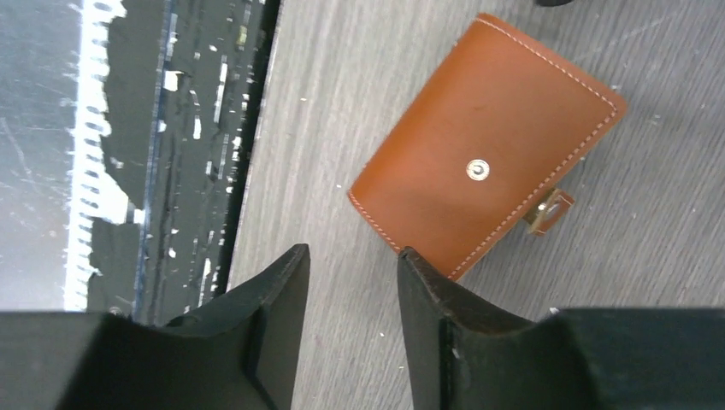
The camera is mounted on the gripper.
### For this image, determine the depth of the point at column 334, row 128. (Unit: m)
0.208 m.

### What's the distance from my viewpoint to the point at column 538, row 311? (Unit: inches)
7.7 in.

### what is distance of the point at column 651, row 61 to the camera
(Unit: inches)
6.4 in.

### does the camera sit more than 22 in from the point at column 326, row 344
No.

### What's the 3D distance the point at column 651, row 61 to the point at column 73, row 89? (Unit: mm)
336 mm.

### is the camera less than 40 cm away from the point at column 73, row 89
Yes.

